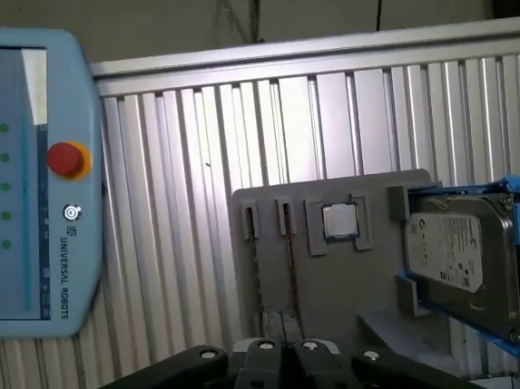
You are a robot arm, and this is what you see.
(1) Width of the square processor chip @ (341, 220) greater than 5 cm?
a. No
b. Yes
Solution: a
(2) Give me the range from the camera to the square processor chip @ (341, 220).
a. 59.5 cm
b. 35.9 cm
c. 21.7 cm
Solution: b
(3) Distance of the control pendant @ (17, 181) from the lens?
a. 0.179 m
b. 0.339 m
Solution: b
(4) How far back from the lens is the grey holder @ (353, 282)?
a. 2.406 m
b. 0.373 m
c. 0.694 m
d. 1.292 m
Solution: b
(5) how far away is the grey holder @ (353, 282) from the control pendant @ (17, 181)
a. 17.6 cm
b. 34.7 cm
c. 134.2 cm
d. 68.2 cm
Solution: b
